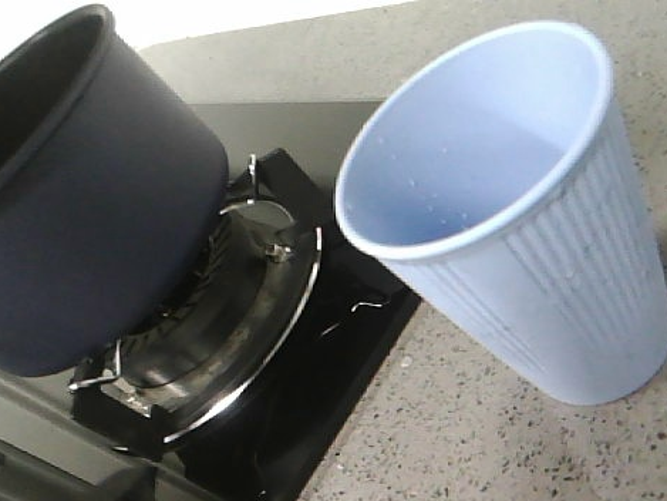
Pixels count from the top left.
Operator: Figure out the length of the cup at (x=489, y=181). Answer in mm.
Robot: 110 mm.
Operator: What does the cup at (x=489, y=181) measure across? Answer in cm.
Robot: 7.3 cm.
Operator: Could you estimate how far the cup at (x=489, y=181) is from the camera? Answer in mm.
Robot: 223 mm.
